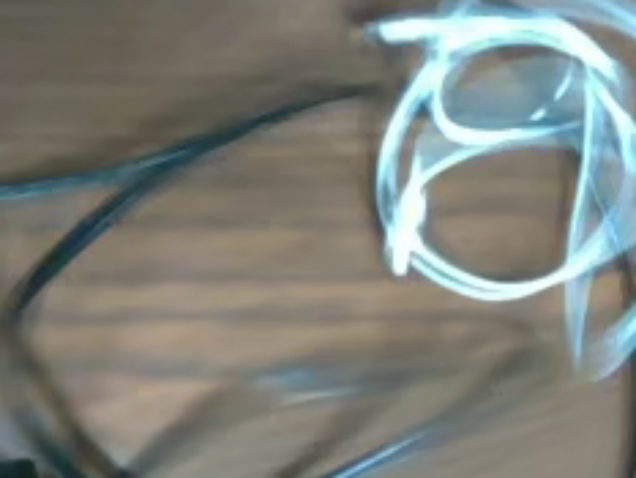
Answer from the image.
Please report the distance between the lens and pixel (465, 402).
Roughly 318 mm from the viewpoint.
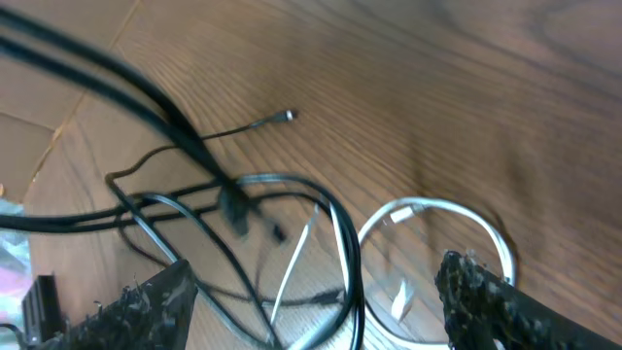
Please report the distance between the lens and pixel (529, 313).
Roughly 64 mm from the viewpoint.
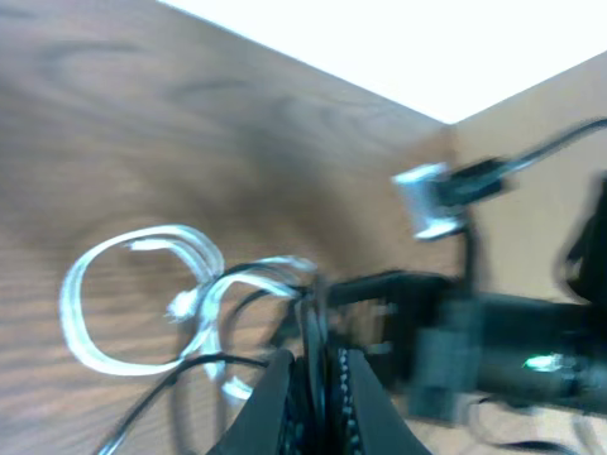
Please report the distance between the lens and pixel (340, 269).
Roughly 493 mm from the viewpoint.
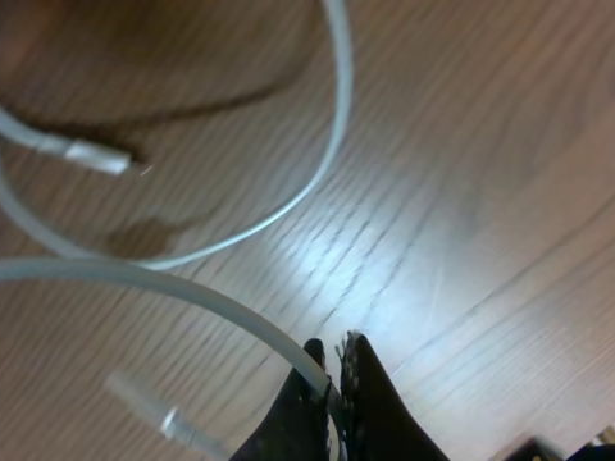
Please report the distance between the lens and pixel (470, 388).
Roughly 261 mm from the viewpoint.
